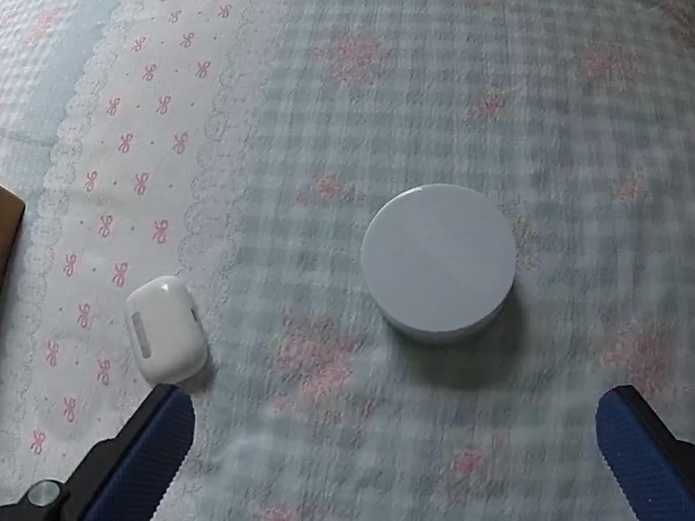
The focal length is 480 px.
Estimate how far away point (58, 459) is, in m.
0.222
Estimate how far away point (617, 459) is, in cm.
9.7
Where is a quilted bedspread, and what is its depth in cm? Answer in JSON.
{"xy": [203, 68], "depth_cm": 30.3}
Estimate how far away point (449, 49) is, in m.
0.288
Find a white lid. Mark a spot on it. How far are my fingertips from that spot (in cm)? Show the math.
Where the fingertips would meet: pixel (394, 385), depth ≈ 12.9 cm
White lid: pixel (440, 247), depth ≈ 20.5 cm
Ahead = object depth − fingertip depth = 20.5 − 12.9 = 7.6 cm
Right of the fingertips ≈ 2.0 cm
Down from the fingertips ≈ -3.9 cm
Total distance = √(ahead² + right² + down²) = √(7.6² + 2.0² + (-3.9)²) = 8.8 cm
